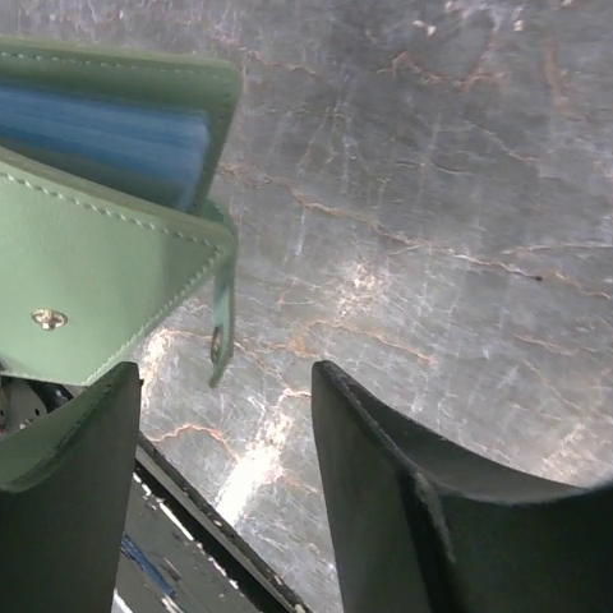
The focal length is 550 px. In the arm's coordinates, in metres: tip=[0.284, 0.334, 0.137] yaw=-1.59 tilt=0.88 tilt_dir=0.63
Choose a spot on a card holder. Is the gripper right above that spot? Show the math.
Card holder: pixel (28, 150)
Going straight down, the gripper lands at: (394, 296)
Error right in the image: about -0.011 m
Error up in the image: about 0.057 m
Image right, in the arm's axes = (cos(yaw), sin(yaw)) = (cos(-1.59), sin(-1.59)) = (-0.019, -1.000)
Image up, in the arm's axes = (-sin(yaw), cos(yaw)) = (1.000, -0.019)
Move = error right * image right + error up * image up = -0.011 * (-0.019, -1.000) + 0.057 * (1.000, -0.019) = (0.057, 0.010) m
New position = tip + move = (0.284, 0.334) + (0.057, 0.010) = (0.341, 0.344) m
Length of the move = sqrt(0.057^2 + 0.010^2) = 0.058 m
Lined up (within 0.02 m)? 0.058 >= 0.02, so no
